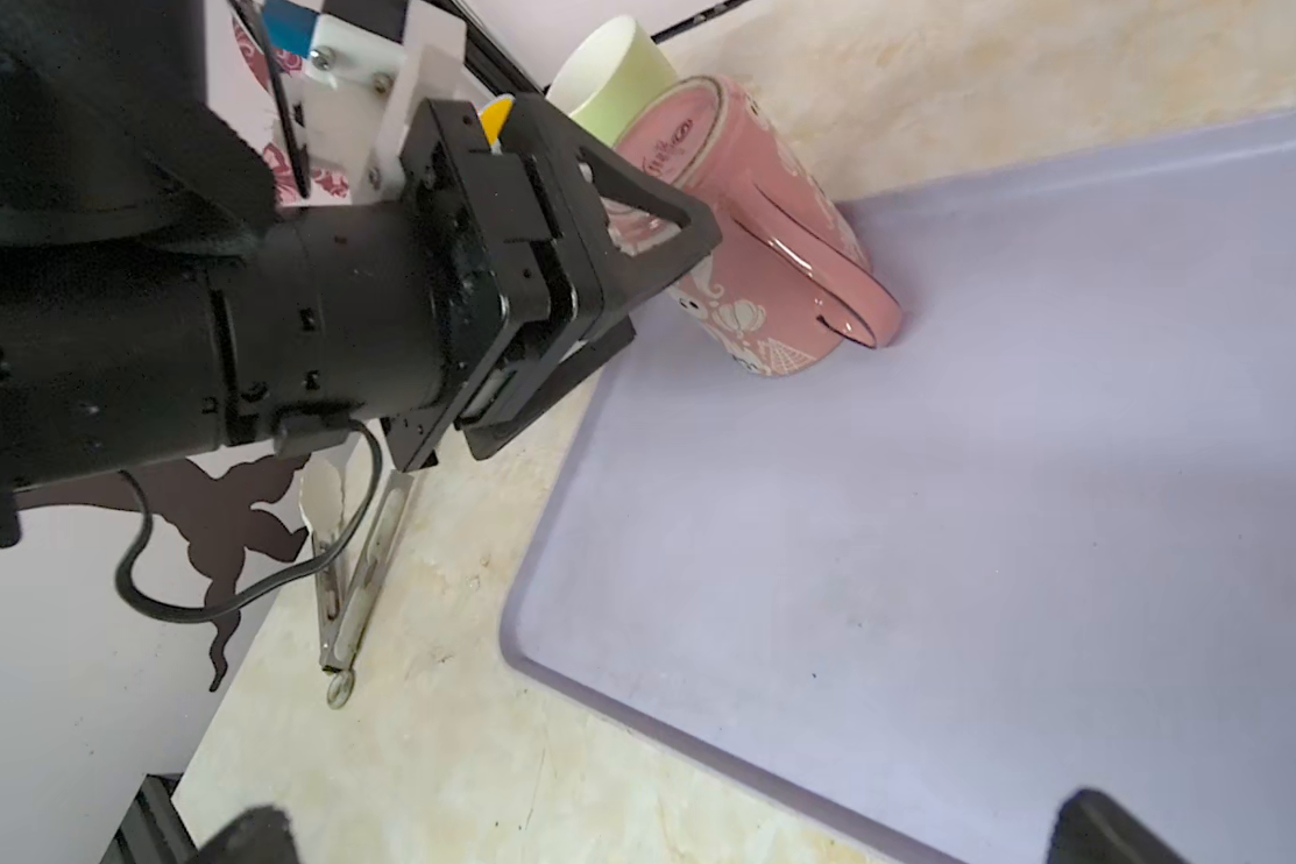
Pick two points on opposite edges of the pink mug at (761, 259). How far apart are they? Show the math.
Actual size ~ 14.0 cm
Opposite edges: (645, 109), (830, 349)
Size in pixels = sqrt((830 - 645)**2 + (349 - 109)**2) = 303 px
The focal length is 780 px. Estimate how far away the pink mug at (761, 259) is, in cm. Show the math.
Depth = focal length * actual size / size in pixels = 780 * 14.0 / 303 = 36.0 cm
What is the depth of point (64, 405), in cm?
16.9
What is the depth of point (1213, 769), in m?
0.22
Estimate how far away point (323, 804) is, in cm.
50.1
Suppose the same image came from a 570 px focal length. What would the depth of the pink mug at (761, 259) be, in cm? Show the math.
Depth = focal length * actual size / size in pixels = 570 * 14.0 / 303 = 26.3 cm
